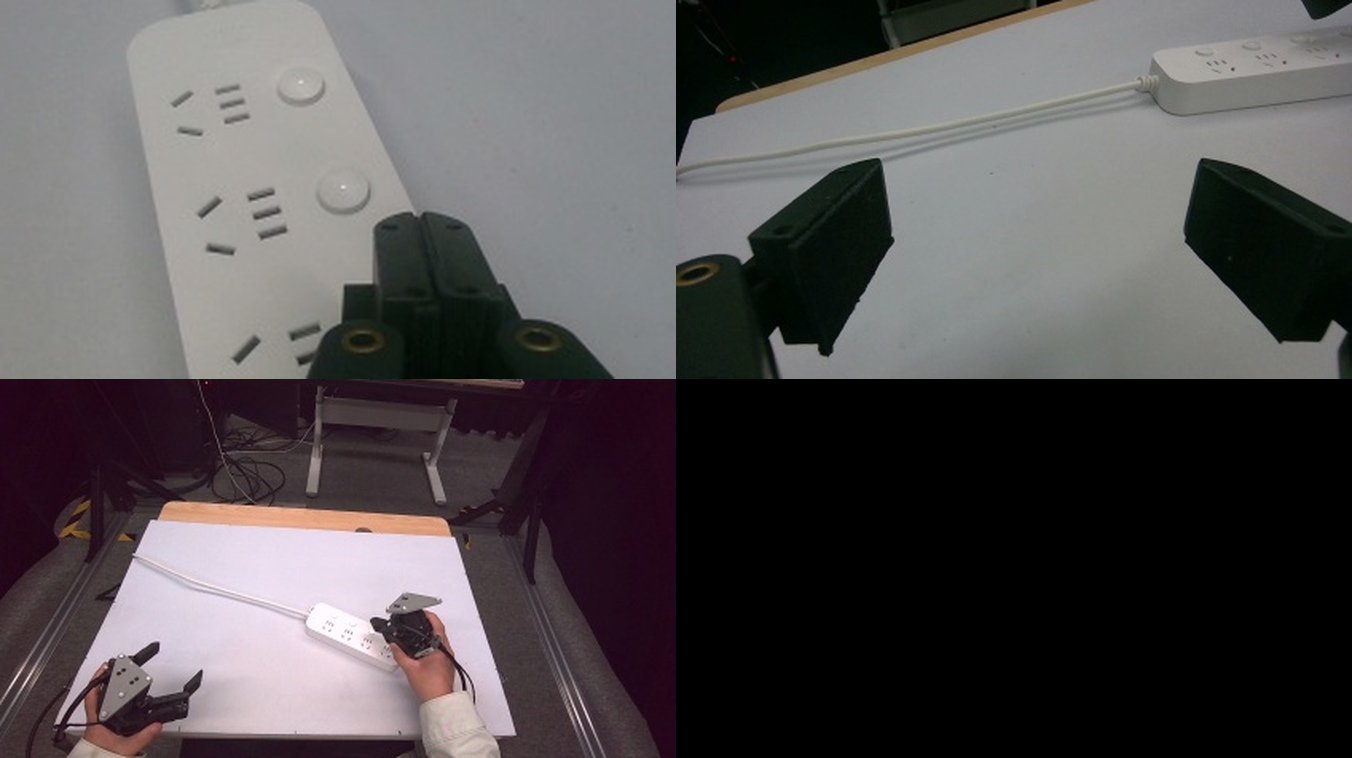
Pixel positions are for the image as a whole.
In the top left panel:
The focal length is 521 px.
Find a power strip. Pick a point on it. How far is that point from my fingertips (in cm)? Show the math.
Where the fingertips would meet: at (401, 253), depth ≈ 11.2 cm
Power strip: at (240, 165), depth ≈ 14.8 cm
Forward = object depth - fingertip depth = 14.8 - 11.2 = 3.6 cm
Right of the fingertips ≈ -4.3 cm
Down from the fingertips ≈ -2.3 cm
Distance = sqrt(forward^2 + right^2 + down^2) = sqrt(3.6^2 + (-4.3)^2 + (-2.3)^2) = 6.1 cm
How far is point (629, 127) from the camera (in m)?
0.203
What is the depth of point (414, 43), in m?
0.223
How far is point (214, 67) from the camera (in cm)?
16.8
